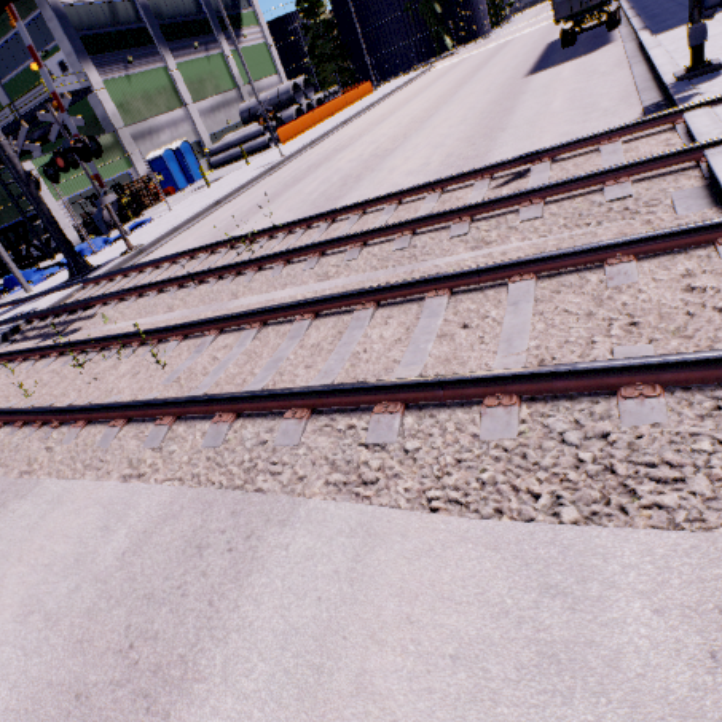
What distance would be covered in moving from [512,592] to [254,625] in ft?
5.22

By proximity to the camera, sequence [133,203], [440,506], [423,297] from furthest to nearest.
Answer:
[133,203]
[423,297]
[440,506]

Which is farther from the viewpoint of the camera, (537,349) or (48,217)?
(48,217)

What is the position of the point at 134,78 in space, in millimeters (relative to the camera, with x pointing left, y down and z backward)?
(16024, -19883, -34305)

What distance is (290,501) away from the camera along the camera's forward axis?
13.4ft

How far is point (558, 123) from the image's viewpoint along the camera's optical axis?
1178 centimetres

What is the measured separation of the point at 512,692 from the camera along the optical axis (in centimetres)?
248

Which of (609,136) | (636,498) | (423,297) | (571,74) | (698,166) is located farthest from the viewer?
(571,74)

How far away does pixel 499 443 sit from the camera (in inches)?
147

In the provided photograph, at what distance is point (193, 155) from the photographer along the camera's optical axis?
3609 centimetres

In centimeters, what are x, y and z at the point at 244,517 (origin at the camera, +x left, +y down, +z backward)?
(96, 127, -410)

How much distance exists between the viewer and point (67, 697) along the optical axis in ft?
10.4

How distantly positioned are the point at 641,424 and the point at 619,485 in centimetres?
48

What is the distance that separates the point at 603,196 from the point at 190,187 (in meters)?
33.2

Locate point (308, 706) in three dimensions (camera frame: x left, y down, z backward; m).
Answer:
(0.29, 1.82, -2.69)

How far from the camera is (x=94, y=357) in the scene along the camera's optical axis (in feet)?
29.0

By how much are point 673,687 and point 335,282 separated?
6.55m

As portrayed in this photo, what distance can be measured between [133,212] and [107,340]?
78.3 ft

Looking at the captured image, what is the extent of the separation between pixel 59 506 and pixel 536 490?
186 inches

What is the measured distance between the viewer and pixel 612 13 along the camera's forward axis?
23.5m

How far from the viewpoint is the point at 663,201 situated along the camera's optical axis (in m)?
6.34

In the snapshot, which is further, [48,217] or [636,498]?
[48,217]

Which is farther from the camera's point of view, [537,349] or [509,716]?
[537,349]
